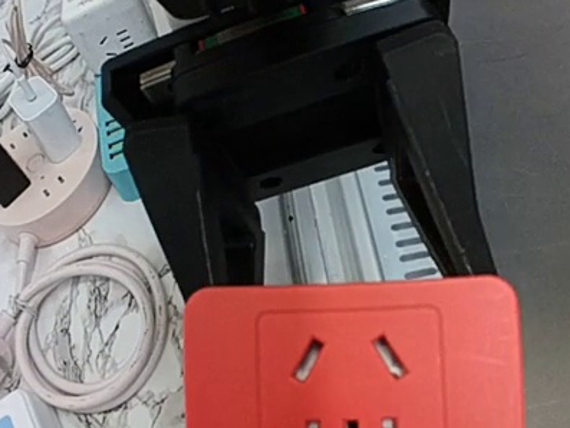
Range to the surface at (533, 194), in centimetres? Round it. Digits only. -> 27
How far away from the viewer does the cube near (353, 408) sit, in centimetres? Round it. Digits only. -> 7
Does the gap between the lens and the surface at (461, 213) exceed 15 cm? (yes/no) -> No
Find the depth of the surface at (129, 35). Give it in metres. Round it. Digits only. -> 0.32
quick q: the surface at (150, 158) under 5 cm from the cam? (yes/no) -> No
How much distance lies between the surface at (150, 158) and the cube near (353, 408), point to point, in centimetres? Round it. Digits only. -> 8
